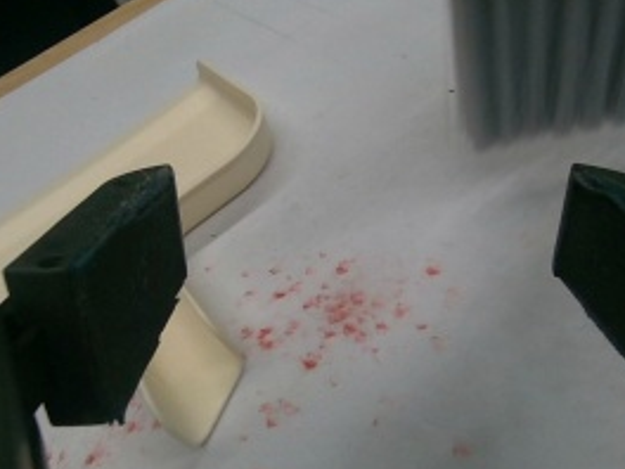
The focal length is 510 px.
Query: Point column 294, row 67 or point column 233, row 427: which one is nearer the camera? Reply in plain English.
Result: The nearer to the camera, of point column 294, row 67 and point column 233, row 427, is point column 233, row 427.
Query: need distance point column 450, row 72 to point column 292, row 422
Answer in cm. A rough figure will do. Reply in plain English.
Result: Point column 292, row 422 lies at a distance from point column 450, row 72 of about 17 cm.
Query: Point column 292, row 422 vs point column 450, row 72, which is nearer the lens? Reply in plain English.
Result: Of point column 292, row 422 and point column 450, row 72, the lower depth value goes to point column 292, row 422.
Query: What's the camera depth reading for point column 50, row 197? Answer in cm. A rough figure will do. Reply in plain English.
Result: Point column 50, row 197 is at a depth of 27 cm.
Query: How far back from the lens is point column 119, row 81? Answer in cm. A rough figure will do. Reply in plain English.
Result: Relative to the camera, point column 119, row 81 sits at a depth of 33 cm.
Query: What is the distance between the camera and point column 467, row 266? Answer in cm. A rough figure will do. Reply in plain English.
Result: Point column 467, row 266 sits 17 cm from the camera.
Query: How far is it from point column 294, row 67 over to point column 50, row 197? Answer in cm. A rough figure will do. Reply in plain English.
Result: The Euclidean distance from point column 294, row 67 to point column 50, row 197 measures 14 cm.
